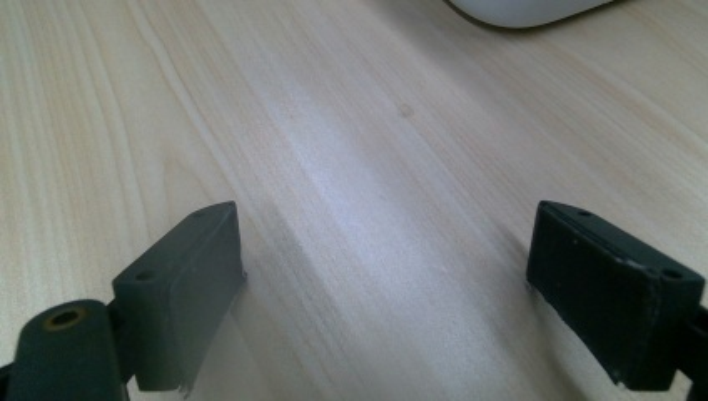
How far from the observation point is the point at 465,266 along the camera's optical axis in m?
0.10

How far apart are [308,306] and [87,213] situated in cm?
7.7

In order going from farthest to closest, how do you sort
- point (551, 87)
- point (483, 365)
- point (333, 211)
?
1. point (551, 87)
2. point (333, 211)
3. point (483, 365)

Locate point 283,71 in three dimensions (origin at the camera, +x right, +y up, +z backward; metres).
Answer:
(-0.027, 0.050, -0.141)

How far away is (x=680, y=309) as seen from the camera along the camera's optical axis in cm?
5.4

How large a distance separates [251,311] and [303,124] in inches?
2.56

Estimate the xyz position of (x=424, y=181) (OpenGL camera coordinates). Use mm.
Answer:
(23, 6, -116)

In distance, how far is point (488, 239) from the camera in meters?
0.11

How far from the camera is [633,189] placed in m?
0.11

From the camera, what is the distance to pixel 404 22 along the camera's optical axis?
0.507ft

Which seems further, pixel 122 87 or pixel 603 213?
pixel 122 87

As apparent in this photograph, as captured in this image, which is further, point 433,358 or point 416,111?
point 416,111

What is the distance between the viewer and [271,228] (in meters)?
0.11

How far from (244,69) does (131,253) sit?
0.08 meters

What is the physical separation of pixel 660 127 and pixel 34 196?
0.693 feet

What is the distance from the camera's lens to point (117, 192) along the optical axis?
116mm

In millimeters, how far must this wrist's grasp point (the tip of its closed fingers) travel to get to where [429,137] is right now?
35

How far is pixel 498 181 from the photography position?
4.55 inches

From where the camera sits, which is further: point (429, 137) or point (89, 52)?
point (89, 52)

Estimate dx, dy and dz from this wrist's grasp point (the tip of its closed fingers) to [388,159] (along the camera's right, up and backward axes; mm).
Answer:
(3, 20, -8)

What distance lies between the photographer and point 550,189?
11.4 centimetres

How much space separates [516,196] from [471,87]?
47 mm

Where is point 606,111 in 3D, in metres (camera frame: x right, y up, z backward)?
(0.091, 0.032, -0.129)

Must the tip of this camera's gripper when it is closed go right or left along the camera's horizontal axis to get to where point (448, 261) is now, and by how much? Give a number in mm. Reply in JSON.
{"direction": "right", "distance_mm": 18}

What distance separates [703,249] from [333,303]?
0.351 feet

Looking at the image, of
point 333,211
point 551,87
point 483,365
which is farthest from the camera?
point 551,87

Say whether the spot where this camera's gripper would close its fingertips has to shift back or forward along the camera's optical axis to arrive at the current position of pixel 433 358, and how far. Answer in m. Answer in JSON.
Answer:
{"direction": "back", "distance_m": 0.022}
